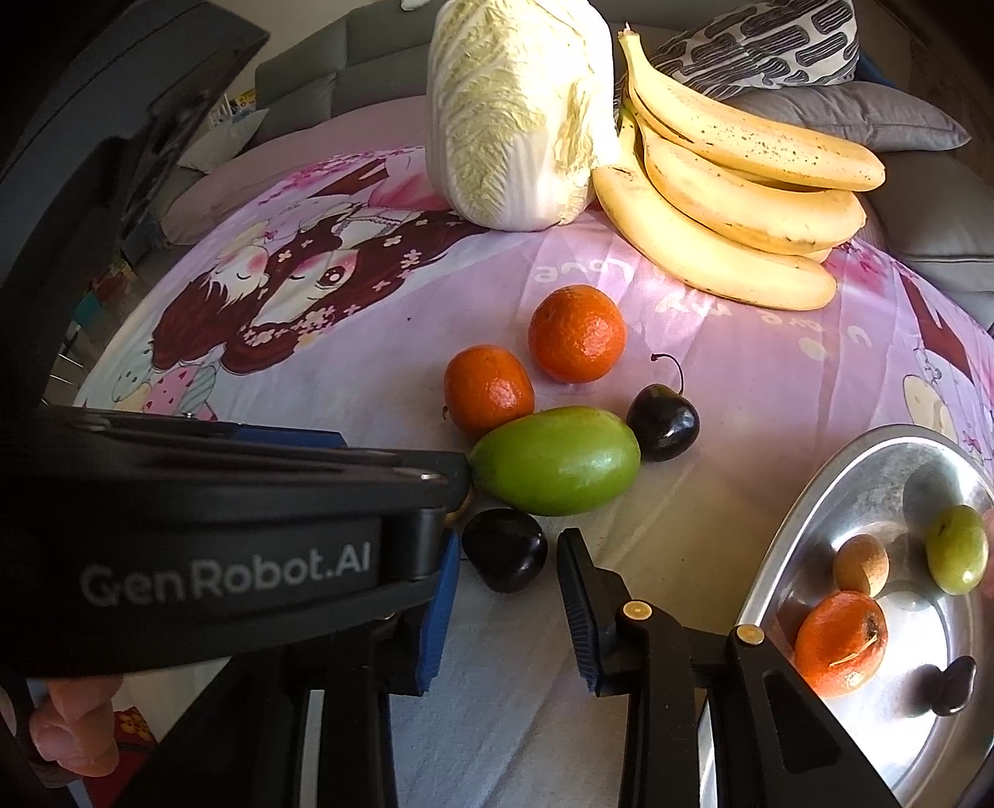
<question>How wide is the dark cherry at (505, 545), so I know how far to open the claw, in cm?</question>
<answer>2.4 centimeters</answer>
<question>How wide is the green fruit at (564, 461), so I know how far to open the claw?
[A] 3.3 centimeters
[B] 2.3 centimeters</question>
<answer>[A] 3.3 centimeters</answer>
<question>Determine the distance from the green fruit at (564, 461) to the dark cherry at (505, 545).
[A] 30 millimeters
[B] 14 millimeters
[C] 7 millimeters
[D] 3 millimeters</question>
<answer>[A] 30 millimeters</answer>
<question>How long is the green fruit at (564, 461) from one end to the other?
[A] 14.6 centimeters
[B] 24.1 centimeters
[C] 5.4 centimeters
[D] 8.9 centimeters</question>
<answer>[C] 5.4 centimeters</answer>
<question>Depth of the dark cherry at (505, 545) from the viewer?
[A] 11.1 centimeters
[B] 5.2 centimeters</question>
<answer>[A] 11.1 centimeters</answer>
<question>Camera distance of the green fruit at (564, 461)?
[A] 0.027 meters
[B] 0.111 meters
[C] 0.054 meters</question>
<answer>[B] 0.111 meters</answer>
